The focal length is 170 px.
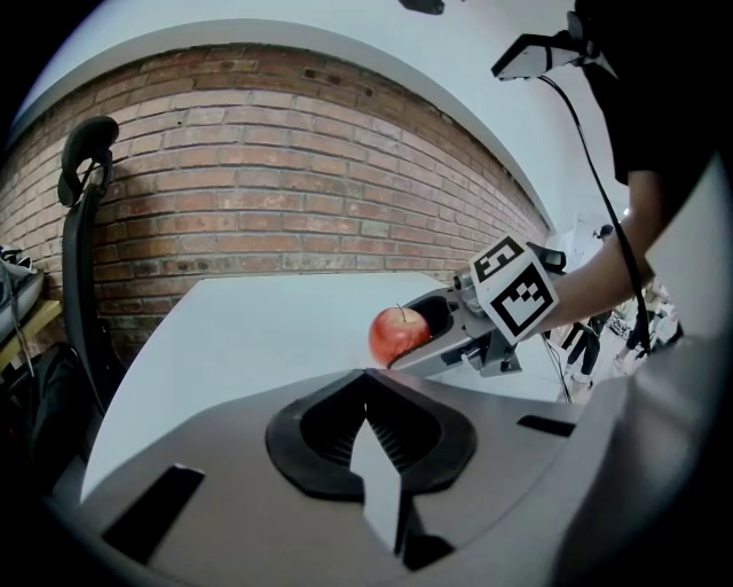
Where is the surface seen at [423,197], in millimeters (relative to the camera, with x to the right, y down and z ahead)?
(229, -374, 624)

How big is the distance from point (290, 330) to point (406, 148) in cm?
68.3

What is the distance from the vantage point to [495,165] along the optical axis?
744 mm

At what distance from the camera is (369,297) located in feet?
1.483

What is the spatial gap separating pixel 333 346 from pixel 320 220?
1.285 feet

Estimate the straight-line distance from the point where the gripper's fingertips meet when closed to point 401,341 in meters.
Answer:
0.089

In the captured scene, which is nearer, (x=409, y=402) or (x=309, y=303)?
(x=409, y=402)

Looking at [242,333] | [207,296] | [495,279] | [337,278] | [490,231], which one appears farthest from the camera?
[490,231]

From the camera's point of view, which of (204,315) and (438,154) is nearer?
(204,315)

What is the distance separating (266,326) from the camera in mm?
273

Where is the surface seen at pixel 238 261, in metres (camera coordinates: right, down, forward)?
(-0.364, -0.084, 0.429)

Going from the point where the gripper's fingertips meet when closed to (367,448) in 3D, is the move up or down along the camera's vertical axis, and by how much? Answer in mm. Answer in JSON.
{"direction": "down", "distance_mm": 98}

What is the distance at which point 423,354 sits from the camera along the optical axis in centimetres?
16.1

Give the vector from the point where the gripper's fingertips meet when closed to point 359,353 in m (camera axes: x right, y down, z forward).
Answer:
(-0.018, 0.042, 0.146)

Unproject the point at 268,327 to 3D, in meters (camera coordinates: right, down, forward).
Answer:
(-0.167, 0.062, 0.272)

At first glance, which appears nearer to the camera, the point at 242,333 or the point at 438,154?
the point at 242,333

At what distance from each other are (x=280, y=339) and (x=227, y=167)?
1.522ft

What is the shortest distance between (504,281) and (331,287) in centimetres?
41.6

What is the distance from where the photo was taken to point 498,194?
852 millimetres

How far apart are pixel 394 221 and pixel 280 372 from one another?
590mm

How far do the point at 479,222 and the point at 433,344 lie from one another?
100.3cm

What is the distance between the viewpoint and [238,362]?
0.188m

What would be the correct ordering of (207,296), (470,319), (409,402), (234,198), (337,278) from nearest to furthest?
(409,402), (470,319), (207,296), (234,198), (337,278)

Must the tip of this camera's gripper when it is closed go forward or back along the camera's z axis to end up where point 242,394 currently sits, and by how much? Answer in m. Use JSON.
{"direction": "forward", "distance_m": 0.040}

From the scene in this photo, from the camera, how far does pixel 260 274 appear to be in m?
0.473

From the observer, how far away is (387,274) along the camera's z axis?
0.659 meters

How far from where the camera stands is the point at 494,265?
0.471ft
